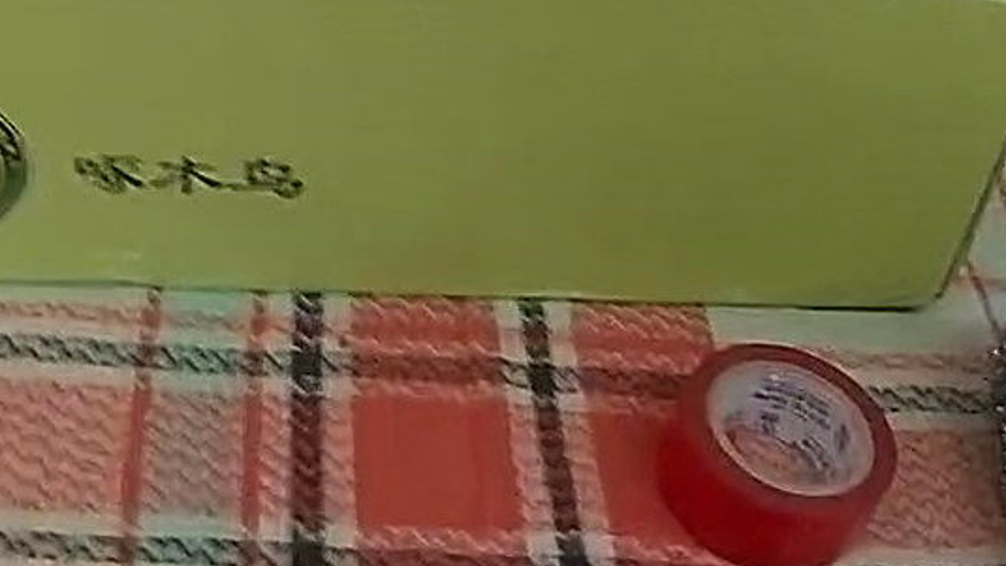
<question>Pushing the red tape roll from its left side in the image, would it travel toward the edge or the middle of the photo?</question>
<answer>the edge</answer>
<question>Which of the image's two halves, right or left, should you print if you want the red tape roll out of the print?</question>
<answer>left</answer>
